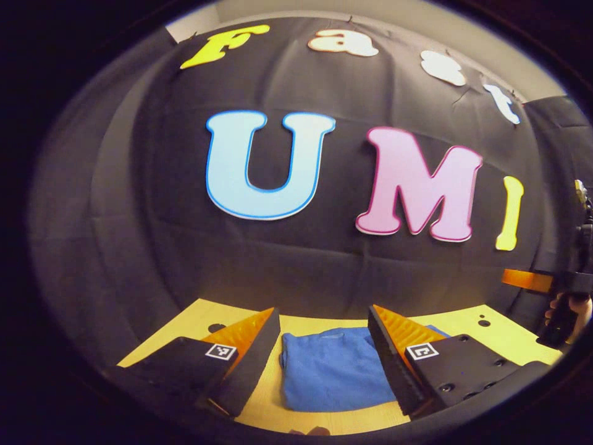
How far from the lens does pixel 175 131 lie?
440 mm

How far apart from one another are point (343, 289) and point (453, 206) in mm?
372

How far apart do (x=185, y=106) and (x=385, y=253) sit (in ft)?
2.410

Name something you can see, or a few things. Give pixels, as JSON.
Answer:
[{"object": "yellow counter", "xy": [483, 337]}]

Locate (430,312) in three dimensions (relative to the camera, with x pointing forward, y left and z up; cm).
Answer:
(43.8, -39.9, -31.4)

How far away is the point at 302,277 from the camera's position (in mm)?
460

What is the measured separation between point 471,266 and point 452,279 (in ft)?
0.248

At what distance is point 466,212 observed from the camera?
37.3cm

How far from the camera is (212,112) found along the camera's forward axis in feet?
1.382

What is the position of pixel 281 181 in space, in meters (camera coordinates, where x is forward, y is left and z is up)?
(0.426, 0.035, 0.102)

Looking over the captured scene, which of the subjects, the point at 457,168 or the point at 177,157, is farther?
the point at 177,157

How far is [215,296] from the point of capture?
1.679 ft

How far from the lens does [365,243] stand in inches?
16.84

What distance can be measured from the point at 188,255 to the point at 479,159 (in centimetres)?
88.2

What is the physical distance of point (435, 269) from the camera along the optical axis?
408mm

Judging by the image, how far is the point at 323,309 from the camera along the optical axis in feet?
1.564
